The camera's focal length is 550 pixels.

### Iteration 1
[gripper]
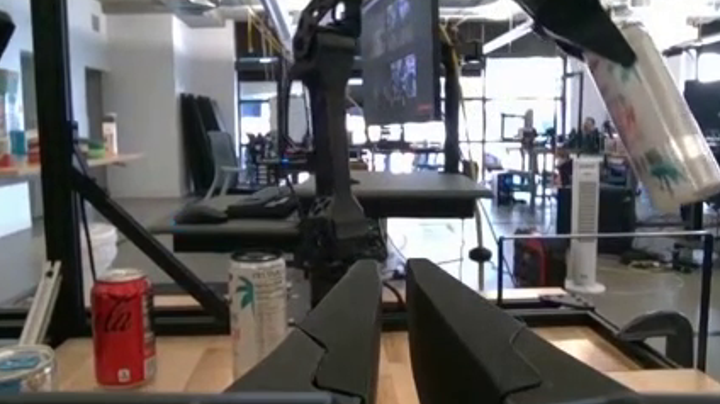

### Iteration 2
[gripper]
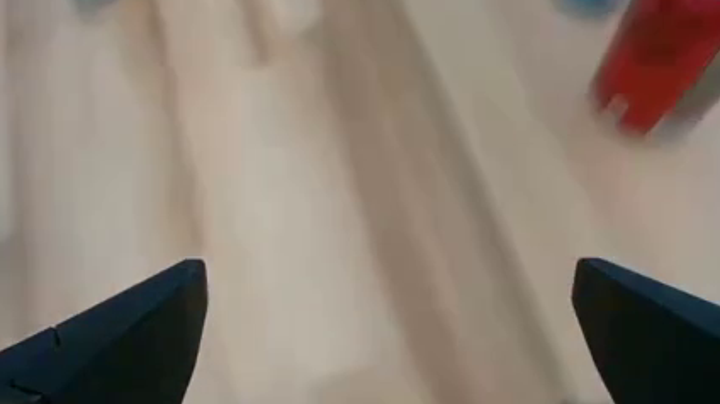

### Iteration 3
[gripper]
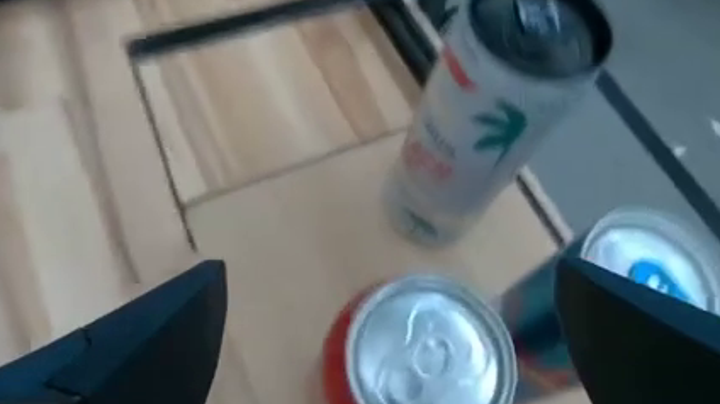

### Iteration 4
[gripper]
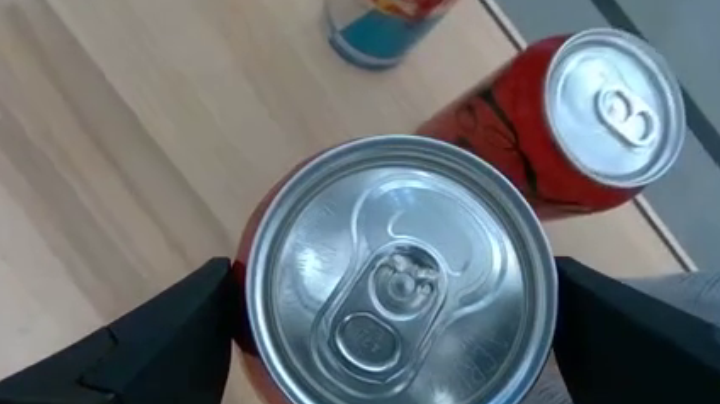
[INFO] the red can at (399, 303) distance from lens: 0.097 m
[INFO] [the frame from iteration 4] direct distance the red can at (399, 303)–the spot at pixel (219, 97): 0.202 m
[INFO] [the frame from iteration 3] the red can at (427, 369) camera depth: 0.169 m
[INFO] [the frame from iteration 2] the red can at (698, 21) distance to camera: 0.238 m
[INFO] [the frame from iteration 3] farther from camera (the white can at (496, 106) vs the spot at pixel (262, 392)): The spot at pixel (262, 392)
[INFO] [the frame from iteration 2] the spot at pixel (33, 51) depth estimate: 0.464 m
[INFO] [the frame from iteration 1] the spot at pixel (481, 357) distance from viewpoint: 0.070 m
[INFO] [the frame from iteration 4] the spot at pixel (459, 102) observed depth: 0.235 m
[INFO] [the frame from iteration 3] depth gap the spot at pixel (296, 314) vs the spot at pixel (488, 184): 0.042 m
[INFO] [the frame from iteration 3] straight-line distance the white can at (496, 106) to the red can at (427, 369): 0.097 m
